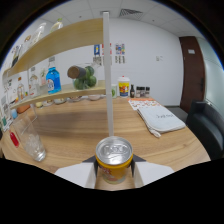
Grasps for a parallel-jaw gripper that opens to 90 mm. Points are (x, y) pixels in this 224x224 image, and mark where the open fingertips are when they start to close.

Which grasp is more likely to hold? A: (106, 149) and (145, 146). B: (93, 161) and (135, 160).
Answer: B

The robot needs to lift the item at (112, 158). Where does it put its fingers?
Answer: [[92, 159], [137, 158]]

